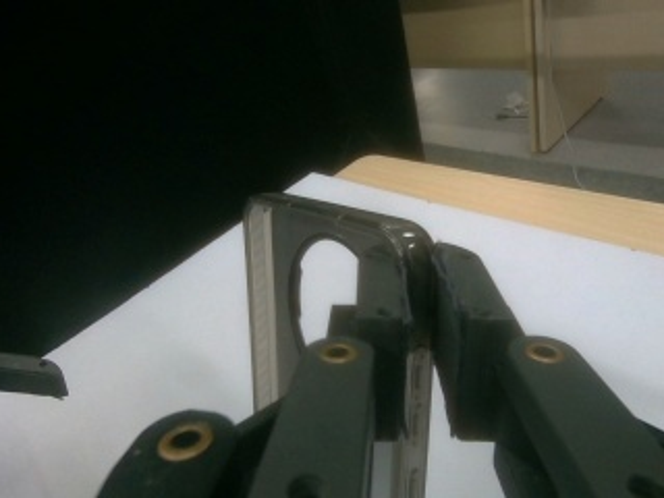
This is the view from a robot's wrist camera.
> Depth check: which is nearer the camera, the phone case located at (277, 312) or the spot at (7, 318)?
the phone case located at (277, 312)
